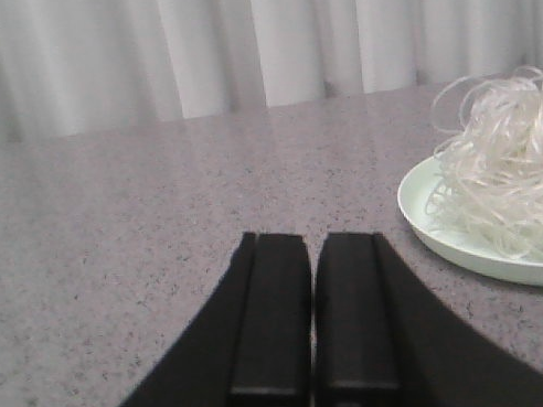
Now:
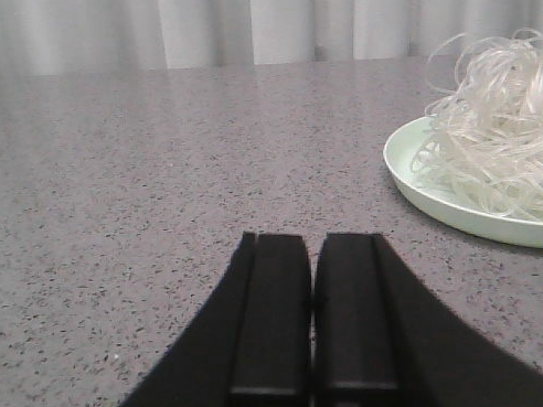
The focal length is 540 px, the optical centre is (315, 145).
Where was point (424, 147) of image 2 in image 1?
[436, 190]
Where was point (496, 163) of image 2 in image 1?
[507, 206]
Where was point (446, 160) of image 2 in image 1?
[458, 204]
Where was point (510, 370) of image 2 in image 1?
on the gripper
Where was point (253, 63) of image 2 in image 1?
[266, 106]
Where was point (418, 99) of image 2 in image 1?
[429, 133]
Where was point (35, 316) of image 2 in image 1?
[78, 392]
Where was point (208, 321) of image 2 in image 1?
on the gripper
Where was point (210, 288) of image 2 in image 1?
hidden
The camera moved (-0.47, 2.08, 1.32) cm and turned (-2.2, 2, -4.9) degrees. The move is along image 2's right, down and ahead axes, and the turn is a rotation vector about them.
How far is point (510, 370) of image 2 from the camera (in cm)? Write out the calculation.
Match in image 1: it moves with the camera, so can't triangulate
Depth by eye ≈ 6.8 cm
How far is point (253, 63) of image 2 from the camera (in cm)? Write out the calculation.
Match in image 1: (266, 106)
Lens distortion: small
Corrected for the turn = (266, 106) rotated by (2.2, -2, 4.9) degrees = (251, 80)
Disparity in y = 80 − 63 = 17 px
Pixels from centre = 80 − 145 = -65 px
Depth = (focal length × move down − pixels from centre × move ahead) / disparity = (540 × 2.08 − (-65) × 1.32) / 17 = (1123.2 − (-85.8)) / 17 = 1209 / 17 = 71.1 cm
